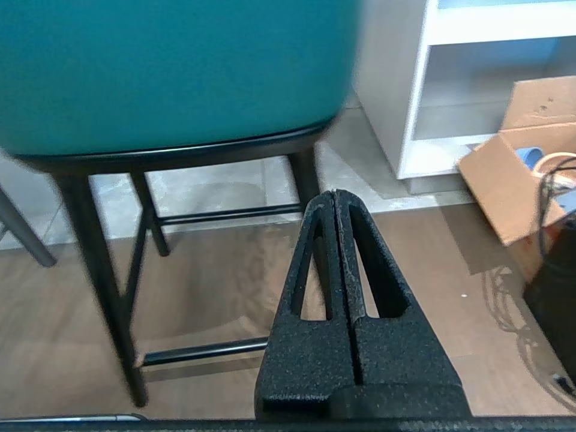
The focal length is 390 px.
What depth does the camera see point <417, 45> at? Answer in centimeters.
81.1 cm

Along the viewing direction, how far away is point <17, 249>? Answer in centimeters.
106.9 cm

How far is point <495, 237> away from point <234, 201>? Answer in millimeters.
737 mm

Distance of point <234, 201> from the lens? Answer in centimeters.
116.7 cm

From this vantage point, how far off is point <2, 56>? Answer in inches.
11.4 in

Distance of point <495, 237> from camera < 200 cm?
yes

